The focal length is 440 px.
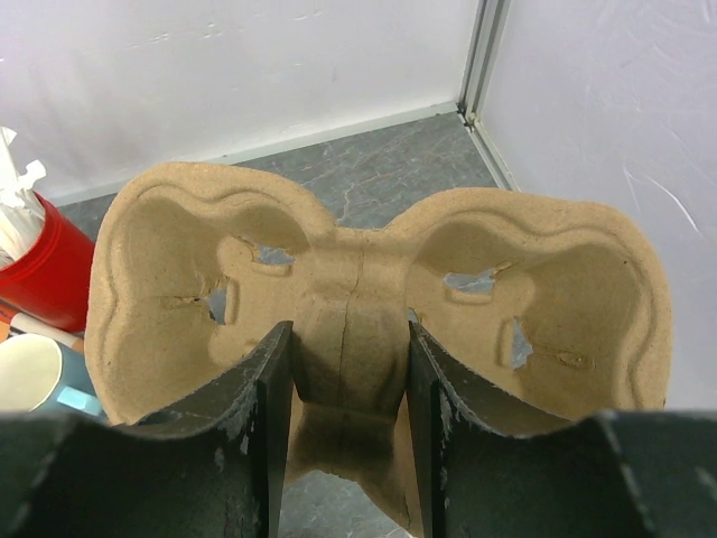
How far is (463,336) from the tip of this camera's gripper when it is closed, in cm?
4.9

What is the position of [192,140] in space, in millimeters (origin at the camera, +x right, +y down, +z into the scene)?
(-241, -189, 638)

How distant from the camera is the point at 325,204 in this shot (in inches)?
24.05

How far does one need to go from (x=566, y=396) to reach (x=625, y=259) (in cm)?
5.5

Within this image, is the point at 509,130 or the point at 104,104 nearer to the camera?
the point at 104,104

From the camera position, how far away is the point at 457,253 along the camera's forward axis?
0.15 metres

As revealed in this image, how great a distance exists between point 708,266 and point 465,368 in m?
0.40

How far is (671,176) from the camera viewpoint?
0.39 metres

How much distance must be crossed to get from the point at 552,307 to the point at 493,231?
0.160ft

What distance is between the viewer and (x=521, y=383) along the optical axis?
17.3 centimetres

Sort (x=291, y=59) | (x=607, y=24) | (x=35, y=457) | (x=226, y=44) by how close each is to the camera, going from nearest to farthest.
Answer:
(x=35, y=457) < (x=607, y=24) < (x=226, y=44) < (x=291, y=59)

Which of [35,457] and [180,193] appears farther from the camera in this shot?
[180,193]

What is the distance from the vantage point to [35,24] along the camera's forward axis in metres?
0.46

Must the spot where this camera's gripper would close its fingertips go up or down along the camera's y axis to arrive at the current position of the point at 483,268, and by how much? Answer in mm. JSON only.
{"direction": "up", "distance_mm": 21}

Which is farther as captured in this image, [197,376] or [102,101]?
[102,101]

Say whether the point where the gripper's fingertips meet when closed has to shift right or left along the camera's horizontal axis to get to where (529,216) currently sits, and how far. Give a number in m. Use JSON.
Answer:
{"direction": "right", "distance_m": 0.054}

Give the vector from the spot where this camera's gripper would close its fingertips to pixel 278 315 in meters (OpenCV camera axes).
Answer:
(-0.030, -0.002, 0.028)

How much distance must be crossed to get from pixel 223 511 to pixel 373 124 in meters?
0.67

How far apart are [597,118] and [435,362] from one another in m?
0.47

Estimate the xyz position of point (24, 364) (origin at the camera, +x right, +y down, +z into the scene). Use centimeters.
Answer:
(-31.1, 8.9, 40.6)

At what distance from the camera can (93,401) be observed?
39.6 centimetres

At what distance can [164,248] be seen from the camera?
16.7 centimetres

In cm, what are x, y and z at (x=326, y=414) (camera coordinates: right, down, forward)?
(-0.9, 4.5, 13.5)

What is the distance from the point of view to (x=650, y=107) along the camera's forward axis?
39.2 cm

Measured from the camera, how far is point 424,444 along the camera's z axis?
98 millimetres

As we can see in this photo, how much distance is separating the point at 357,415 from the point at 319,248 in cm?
5.2

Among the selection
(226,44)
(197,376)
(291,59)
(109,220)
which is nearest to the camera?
(109,220)
